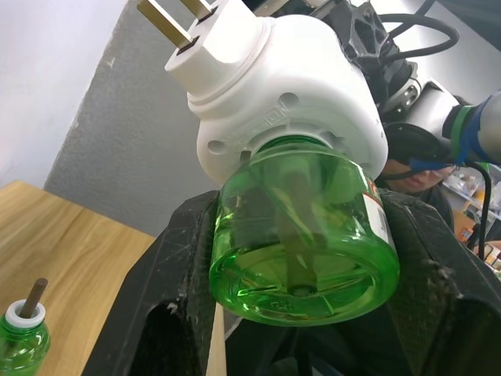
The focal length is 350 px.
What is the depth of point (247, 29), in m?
0.097
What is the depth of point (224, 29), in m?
0.092
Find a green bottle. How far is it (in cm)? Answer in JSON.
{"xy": [305, 256], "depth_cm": 7.3}
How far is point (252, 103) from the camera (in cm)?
9.2
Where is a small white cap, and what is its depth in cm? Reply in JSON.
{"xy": [12, 317], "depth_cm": 20.2}
